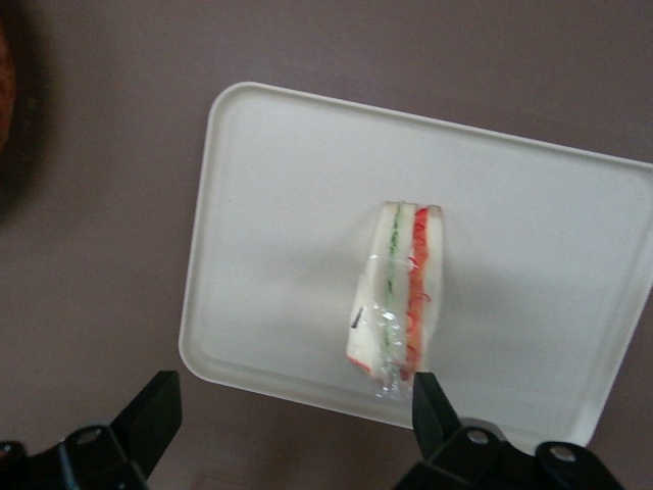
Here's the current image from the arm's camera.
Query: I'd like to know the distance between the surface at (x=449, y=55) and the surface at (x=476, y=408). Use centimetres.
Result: about 30.5 centimetres
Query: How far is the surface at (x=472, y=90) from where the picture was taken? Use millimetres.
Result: about 310 millimetres
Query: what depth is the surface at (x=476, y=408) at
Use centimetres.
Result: about 36.1 centimetres
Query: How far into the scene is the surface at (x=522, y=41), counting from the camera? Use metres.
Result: about 0.300 metres
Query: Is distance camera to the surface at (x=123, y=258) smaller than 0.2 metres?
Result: no
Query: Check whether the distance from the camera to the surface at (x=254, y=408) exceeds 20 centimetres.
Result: yes
